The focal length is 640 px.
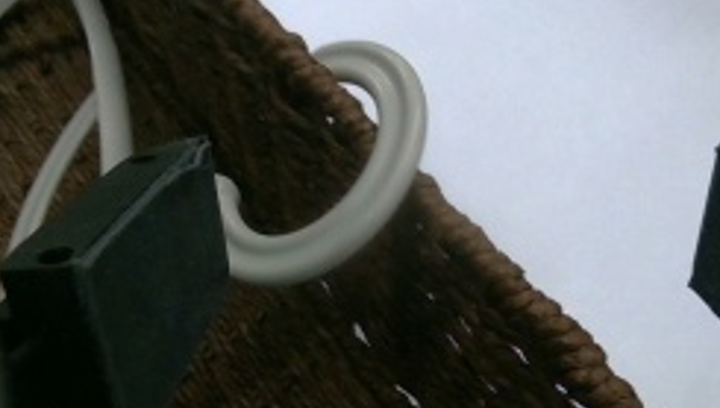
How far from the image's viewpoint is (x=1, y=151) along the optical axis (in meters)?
0.273

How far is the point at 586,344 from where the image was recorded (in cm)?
12.2

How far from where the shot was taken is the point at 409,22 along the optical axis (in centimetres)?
33.7

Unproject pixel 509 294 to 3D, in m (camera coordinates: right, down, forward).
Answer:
(0.031, 0.019, 0.130)

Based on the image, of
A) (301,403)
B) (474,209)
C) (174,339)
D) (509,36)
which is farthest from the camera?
(509,36)

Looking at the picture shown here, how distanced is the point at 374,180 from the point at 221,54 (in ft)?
0.265

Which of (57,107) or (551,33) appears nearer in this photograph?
(57,107)

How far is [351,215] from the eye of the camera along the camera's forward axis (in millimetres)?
135

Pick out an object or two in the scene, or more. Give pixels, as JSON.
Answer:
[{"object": "white hanger", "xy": [371, 162]}]

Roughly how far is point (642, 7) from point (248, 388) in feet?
1.002

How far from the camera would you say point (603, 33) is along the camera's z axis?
0.348 m

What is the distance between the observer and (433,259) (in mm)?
148

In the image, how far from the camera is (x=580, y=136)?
307 mm

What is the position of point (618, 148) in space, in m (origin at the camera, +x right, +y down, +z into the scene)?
(0.128, -0.028, 0.306)

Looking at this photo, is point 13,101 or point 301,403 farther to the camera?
point 13,101

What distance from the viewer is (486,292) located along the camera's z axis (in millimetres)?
135

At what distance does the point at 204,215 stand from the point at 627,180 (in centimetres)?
24.6

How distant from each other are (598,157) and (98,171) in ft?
0.731
